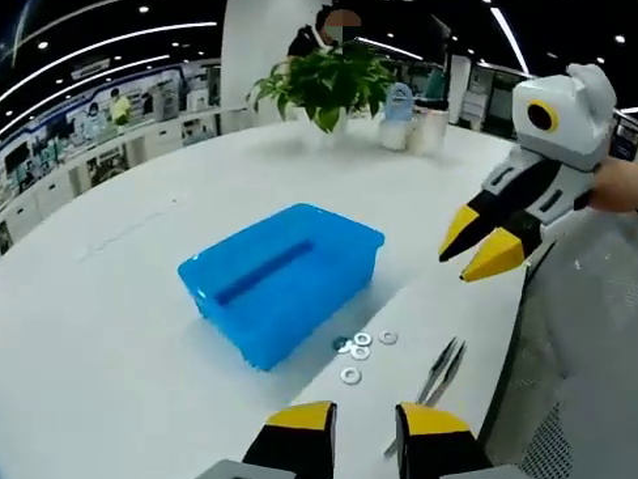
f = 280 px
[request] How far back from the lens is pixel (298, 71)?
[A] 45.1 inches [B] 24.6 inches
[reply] [B]
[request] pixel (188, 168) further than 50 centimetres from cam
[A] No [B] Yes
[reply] [B]
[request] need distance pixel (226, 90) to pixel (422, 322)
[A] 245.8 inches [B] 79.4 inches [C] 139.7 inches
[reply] [C]
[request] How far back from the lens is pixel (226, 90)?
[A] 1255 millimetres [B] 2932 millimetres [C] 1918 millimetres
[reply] [B]
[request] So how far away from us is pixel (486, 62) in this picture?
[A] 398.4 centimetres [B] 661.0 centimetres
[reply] [A]
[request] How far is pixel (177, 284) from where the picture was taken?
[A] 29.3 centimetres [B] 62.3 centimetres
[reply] [A]
